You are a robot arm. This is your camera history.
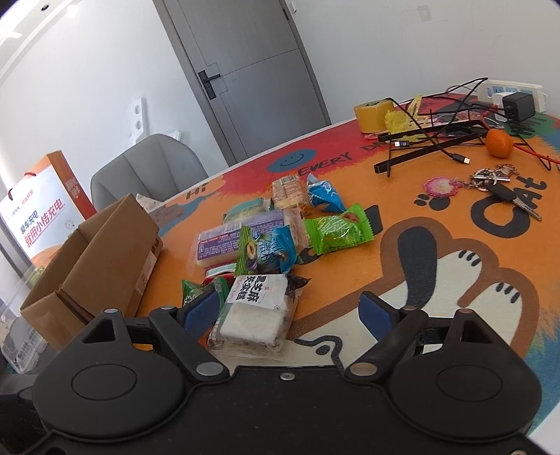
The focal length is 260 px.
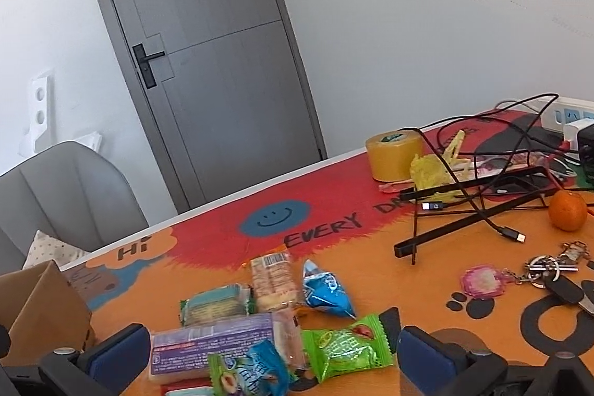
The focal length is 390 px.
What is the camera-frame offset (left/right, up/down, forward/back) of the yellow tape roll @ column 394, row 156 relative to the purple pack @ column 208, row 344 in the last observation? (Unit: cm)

right 20.5 cm, up 18.4 cm, forward 18.7 cm

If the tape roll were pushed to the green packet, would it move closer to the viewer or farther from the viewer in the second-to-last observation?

closer

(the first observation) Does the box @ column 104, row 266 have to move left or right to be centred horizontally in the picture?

right

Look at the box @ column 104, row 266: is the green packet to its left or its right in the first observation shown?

right

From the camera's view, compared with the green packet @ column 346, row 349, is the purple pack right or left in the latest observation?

left

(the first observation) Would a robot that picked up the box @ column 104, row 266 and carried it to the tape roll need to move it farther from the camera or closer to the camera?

farther

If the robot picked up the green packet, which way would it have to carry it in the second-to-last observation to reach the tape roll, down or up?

up

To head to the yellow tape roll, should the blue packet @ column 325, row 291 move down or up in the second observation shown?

up

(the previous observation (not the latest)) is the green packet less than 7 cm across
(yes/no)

yes

